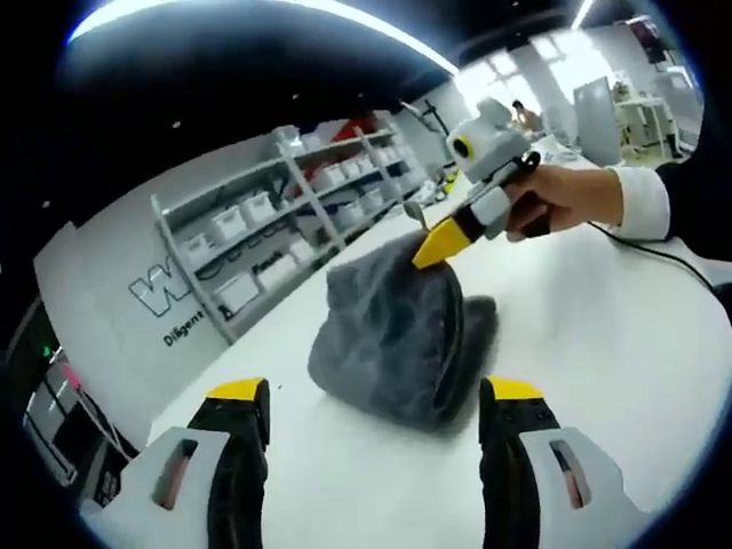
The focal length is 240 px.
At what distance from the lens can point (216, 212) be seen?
7.421 feet

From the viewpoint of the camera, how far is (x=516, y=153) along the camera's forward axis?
17.9cm

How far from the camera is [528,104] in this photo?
345.8cm

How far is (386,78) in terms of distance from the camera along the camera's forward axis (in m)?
3.37

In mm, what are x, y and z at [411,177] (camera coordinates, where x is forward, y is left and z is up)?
(4447, -795, 1863)

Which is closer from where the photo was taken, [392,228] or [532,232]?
[532,232]

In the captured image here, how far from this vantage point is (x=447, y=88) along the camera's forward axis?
4.31m

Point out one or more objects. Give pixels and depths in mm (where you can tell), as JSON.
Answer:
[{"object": "dark cable", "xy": [675, 259]}, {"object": "grey towel", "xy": [395, 332], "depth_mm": 198}, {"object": "white table", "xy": [595, 343]}]

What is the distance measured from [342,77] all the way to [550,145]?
133.81 inches

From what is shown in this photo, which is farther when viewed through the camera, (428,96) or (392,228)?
(428,96)

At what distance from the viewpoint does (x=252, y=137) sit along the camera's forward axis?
2756mm

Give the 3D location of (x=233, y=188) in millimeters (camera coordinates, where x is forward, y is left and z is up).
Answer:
(2153, 1436, 895)

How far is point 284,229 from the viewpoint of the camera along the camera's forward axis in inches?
114.52

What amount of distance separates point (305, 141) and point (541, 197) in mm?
3137

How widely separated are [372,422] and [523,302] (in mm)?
208

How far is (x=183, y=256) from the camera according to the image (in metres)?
1.62

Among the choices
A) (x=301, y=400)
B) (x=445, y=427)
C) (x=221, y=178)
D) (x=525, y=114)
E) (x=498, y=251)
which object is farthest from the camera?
(x=525, y=114)

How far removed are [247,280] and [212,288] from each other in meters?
0.50
